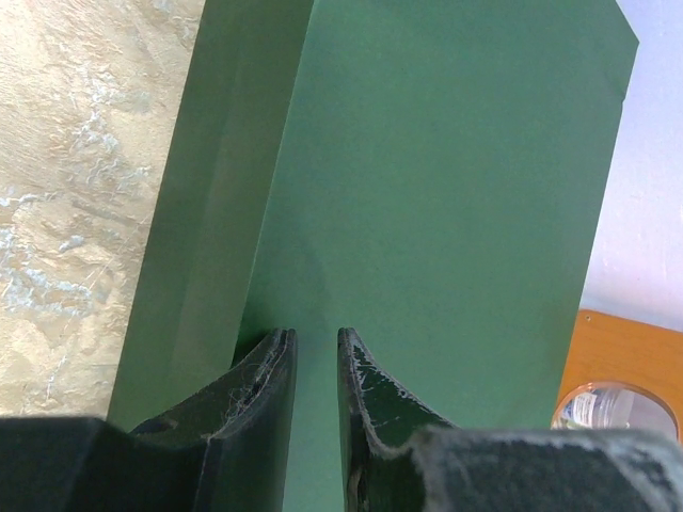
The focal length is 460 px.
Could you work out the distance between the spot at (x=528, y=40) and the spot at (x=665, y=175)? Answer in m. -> roughly 0.227 m
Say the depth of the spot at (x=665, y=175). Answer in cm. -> roughly 36.3 cm
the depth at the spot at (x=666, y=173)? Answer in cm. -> roughly 36.2 cm
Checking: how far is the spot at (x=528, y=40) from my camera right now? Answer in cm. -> roughly 21.7 cm
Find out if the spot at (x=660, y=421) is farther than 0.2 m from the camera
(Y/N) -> Y
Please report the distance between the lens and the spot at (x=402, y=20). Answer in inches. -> roughly 6.7 in
